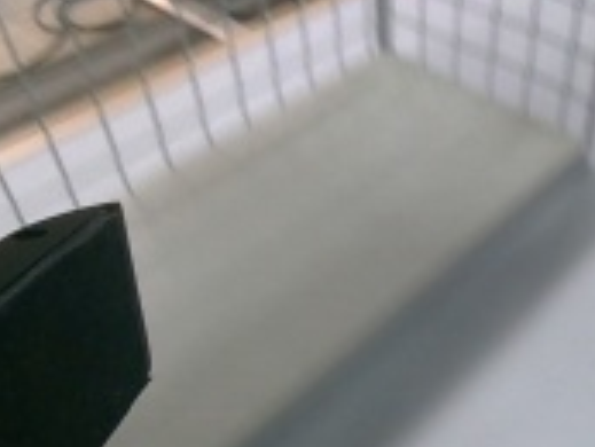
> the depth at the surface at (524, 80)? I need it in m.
0.452 m or so.
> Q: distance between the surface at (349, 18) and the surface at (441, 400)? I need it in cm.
It's about 29.9 cm.
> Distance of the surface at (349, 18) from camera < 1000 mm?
Yes
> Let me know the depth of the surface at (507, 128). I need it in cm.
Roughly 39.8 cm from the viewpoint.
